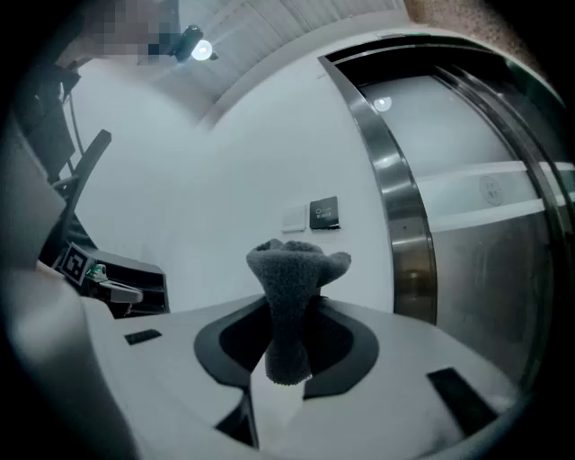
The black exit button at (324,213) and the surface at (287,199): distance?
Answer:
0.158 metres
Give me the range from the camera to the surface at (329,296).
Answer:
0.287 metres
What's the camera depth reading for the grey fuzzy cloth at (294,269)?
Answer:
0.076 metres
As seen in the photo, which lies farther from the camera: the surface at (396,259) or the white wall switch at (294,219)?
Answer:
the white wall switch at (294,219)
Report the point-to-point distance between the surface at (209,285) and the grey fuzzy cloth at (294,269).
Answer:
0.722 metres
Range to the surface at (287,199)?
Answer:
0.465 metres
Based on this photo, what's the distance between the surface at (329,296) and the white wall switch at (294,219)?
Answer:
0.239 metres
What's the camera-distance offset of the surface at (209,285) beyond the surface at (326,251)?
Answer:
0.273 metres
